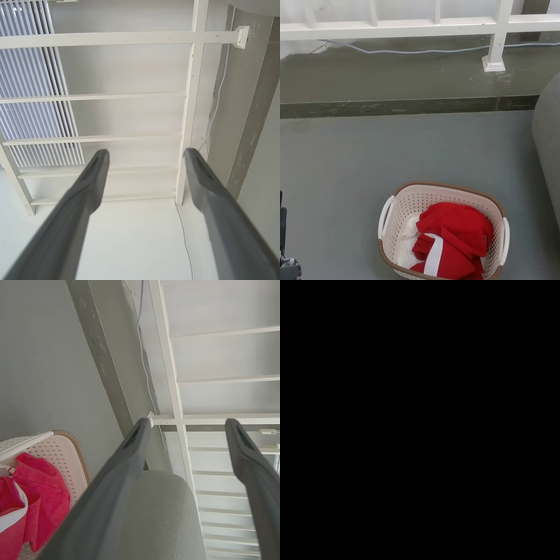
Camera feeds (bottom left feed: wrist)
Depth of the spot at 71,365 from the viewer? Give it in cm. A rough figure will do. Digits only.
65
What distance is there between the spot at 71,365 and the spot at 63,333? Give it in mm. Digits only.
97
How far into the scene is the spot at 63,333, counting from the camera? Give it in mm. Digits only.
618
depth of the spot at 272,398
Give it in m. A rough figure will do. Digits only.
0.93
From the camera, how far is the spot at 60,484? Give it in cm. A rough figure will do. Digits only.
50
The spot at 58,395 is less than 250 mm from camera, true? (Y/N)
N
